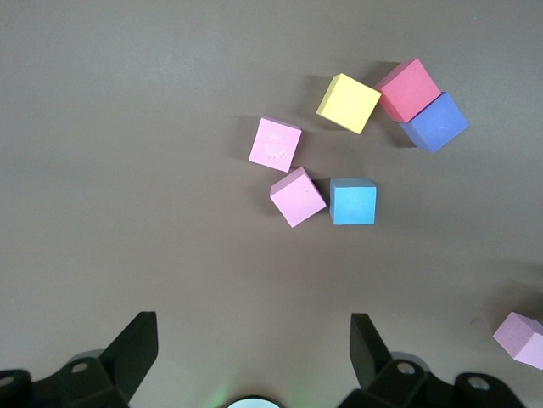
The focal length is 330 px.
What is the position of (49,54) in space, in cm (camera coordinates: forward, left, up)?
(48.6, 33.5, 22.8)

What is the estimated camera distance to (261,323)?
2.074ft

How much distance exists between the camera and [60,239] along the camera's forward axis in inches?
22.82

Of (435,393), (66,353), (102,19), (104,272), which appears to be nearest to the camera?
(435,393)

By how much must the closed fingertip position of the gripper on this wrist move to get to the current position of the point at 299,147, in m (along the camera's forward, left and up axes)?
(0.364, -0.050, 0.158)

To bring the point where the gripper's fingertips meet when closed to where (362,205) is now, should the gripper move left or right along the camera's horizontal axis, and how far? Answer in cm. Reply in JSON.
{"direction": "right", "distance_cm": 14.3}

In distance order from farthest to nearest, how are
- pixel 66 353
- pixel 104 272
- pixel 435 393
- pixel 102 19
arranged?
pixel 66 353, pixel 104 272, pixel 102 19, pixel 435 393

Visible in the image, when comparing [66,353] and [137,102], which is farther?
[66,353]

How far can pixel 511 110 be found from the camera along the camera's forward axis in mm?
508

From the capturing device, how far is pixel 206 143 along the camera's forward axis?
526 mm

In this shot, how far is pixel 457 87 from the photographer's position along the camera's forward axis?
49.8cm

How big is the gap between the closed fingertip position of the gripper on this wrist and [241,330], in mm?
508

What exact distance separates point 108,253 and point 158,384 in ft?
1.008

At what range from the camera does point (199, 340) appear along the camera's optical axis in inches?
25.42

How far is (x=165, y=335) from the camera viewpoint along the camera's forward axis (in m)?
0.642

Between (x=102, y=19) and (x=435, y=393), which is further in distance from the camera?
(x=102, y=19)

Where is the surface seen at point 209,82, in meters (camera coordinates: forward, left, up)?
(0.498, 0.098, 0.189)

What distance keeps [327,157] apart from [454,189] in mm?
222

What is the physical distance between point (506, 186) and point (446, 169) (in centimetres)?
11.0

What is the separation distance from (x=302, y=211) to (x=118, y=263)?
35.3 centimetres

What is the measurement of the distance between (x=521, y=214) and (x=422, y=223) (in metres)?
0.169

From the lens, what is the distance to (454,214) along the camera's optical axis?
1.841ft

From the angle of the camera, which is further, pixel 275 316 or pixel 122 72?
pixel 275 316

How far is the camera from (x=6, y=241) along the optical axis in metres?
0.581

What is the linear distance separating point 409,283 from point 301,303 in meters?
0.202

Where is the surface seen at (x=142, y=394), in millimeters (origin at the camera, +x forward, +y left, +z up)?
(692, 280, -397)

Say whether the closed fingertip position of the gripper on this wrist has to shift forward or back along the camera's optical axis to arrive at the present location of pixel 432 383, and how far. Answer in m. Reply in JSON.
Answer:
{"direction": "back", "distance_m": 0.062}
